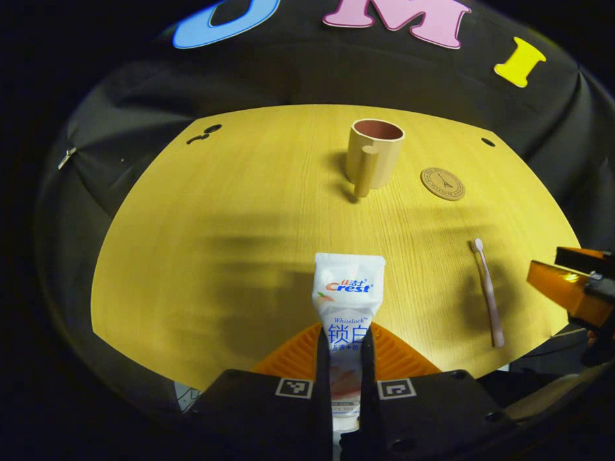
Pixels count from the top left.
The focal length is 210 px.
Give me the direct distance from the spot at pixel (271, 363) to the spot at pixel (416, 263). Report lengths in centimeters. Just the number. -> 22.5
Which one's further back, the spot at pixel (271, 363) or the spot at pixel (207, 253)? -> spot at pixel (207, 253)
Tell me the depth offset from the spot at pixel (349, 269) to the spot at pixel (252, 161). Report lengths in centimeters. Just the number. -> 24.5
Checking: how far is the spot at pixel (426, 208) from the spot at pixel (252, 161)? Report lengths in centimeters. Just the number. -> 32.7
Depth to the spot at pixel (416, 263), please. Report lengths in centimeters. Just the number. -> 24.0
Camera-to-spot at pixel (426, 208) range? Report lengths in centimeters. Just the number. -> 29.1
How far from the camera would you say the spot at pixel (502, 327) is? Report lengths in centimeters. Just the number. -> 16.0
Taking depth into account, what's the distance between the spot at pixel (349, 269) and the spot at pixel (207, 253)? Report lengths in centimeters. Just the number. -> 22.0
